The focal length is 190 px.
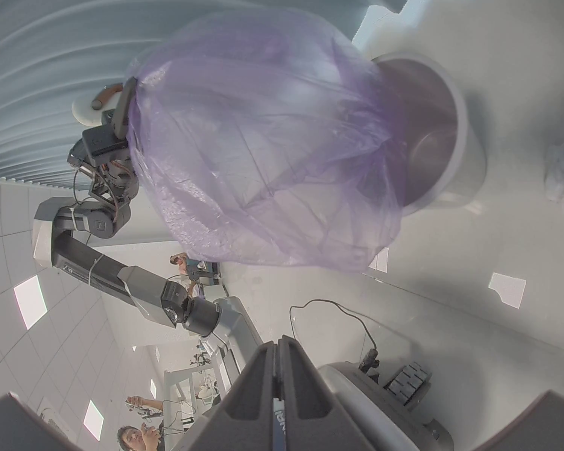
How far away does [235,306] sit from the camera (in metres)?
0.442

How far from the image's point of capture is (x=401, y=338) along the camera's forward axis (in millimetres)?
407

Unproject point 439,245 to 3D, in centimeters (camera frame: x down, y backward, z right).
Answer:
(3.4, -34.2, 33.3)

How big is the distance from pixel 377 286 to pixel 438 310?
0.181m

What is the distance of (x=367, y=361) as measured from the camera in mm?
390

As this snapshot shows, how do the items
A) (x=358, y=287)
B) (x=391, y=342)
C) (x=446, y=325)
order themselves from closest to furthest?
(x=446, y=325), (x=391, y=342), (x=358, y=287)

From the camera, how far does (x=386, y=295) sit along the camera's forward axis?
46.3 cm

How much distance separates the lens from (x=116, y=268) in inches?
12.95

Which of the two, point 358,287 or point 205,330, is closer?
point 205,330

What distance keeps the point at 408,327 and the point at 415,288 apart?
106 mm

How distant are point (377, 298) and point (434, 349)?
20.4cm

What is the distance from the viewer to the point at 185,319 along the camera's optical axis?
379mm

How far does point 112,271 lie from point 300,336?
34.32 inches

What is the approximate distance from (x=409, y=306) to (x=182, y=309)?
1.751 ft

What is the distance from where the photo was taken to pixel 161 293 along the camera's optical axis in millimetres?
353

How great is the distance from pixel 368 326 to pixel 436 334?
8.55 inches

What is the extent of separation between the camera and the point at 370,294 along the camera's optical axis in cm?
51.6

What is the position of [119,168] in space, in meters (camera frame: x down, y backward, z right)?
(-0.080, -0.209, -0.214)

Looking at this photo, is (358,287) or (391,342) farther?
(358,287)

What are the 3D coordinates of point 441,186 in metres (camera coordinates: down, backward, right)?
(-0.042, -0.158, 0.155)

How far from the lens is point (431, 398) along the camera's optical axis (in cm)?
28.8

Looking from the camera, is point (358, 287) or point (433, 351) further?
point (358, 287)

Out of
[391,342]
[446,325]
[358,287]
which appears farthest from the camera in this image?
[358,287]
